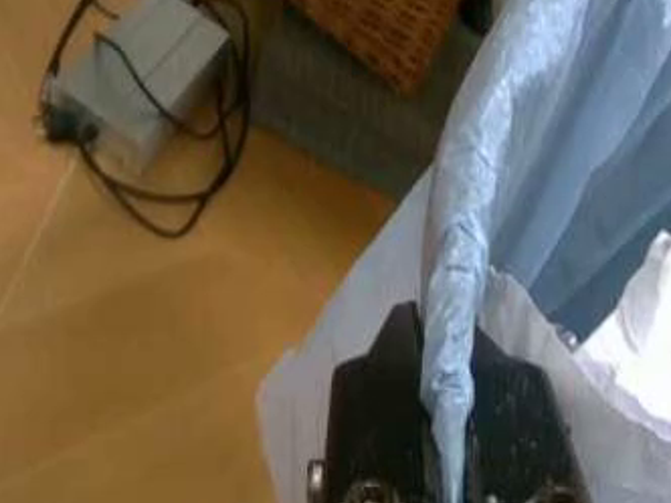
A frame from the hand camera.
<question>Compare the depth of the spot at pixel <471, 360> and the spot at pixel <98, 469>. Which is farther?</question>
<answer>spot at pixel <98, 469></answer>
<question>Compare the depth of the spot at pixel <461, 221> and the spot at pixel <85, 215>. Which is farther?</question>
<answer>spot at pixel <85, 215></answer>
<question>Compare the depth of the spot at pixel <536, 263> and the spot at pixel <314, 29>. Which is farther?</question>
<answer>spot at pixel <314, 29></answer>
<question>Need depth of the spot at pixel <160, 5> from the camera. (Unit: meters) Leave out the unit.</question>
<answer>1.013</answer>
